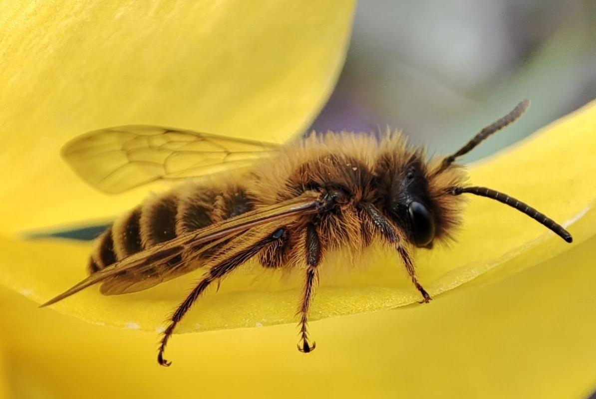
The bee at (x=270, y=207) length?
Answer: Roughly 0.4 in
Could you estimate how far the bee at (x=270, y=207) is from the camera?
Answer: Roughly 1.0 in
